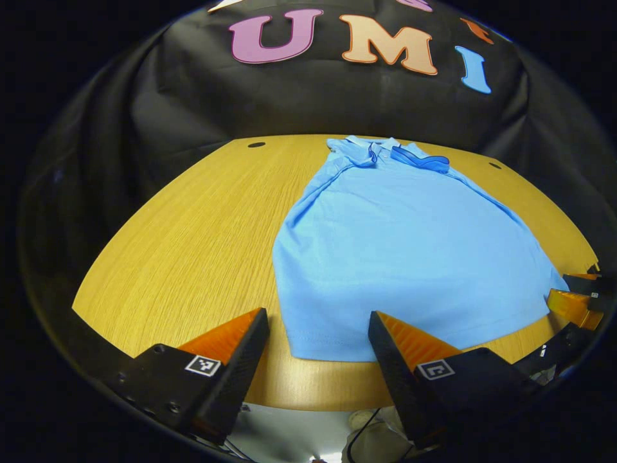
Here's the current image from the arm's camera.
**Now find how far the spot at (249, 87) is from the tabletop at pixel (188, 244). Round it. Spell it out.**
twenty-five inches

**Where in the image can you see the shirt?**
(408, 258)

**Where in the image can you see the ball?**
no ball in view

